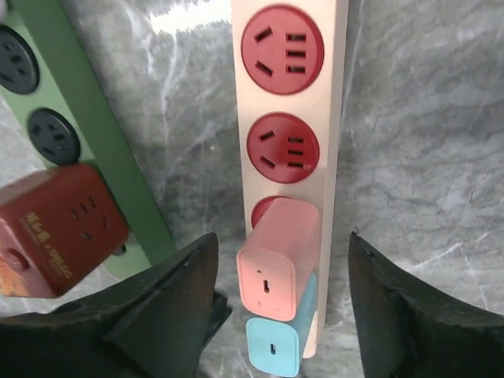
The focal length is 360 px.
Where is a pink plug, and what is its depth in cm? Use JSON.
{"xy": [278, 259], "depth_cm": 15.3}
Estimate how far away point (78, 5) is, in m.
0.202
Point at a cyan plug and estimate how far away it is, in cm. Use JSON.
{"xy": [275, 342], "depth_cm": 18.1}
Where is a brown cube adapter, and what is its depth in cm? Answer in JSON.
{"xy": [58, 223], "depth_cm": 18.8}
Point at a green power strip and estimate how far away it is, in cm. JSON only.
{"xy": [68, 91], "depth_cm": 20.5}
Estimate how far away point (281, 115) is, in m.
0.168
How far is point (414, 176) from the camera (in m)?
0.197
